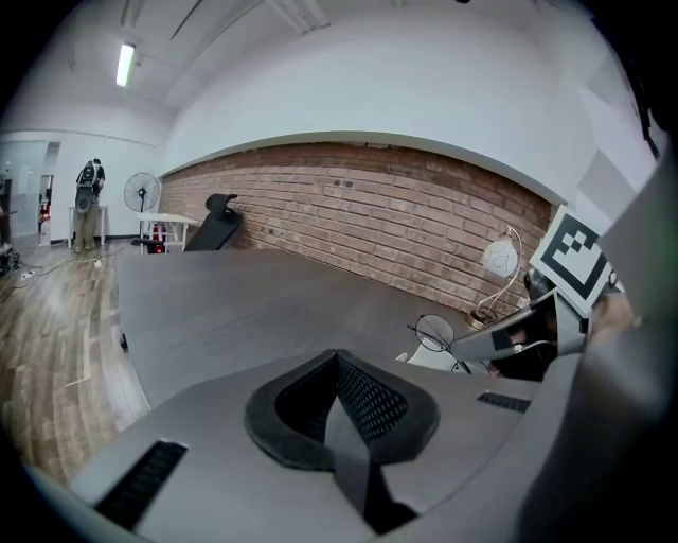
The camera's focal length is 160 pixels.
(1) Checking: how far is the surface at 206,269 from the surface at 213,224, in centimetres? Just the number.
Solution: 91.5
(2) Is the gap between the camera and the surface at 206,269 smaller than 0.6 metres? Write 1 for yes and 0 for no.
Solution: 1
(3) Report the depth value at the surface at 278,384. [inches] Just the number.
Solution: 2.5
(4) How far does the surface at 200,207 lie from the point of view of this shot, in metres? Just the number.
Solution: 1.406
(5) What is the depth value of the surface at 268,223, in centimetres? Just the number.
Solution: 101.7
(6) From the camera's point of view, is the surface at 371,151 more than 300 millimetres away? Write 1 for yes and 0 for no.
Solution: 1
